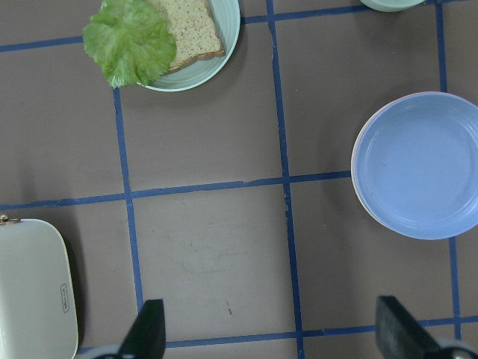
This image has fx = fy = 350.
**Question:** Work out how far left or right the light blue plate seen at (415, 152) is from the claw. Roughly is fine.
**Answer:** right: 0.24 metres

**Question:** Still short of the light blue plate seen at (415, 152) after the jaws advance 0.51 metres straight ahead?
**Answer:** no

**Question:** If I want the jaws centered on the light blue plate seen at (415, 152) vertically in the wrist view, how far up or down do I go? Roughly is fine.
**Answer:** up: 0.06 metres

